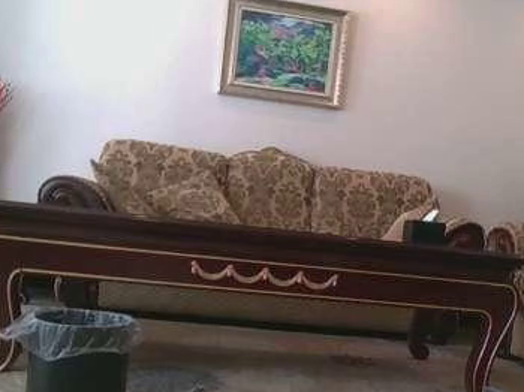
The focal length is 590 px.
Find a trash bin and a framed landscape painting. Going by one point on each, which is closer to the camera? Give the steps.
Trash bin: at (78, 349), depth ≈ 121.8 cm
Framed landscape painting: at (285, 50), depth ≈ 380.1 cm
Compare the depths: 121.8 < 380.1
Answer: trash bin
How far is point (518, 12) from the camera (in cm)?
399.7
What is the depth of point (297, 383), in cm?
197.3
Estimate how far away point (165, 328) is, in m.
2.720
